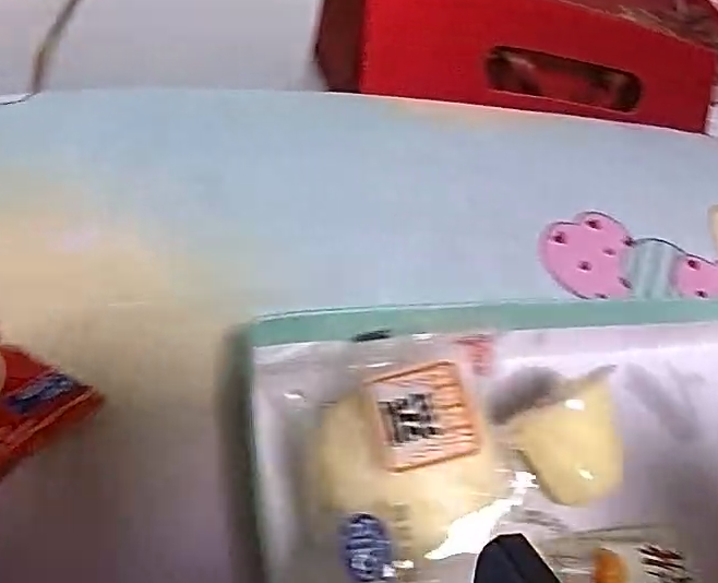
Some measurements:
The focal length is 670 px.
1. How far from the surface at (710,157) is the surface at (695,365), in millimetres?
207mm.
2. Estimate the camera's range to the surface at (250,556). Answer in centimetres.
18.4cm.
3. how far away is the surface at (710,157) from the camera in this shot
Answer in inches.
16.5in.
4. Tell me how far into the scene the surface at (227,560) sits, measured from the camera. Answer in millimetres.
181mm.
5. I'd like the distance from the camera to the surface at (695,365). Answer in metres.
0.284m.
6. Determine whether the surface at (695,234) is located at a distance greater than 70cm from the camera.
Nope.
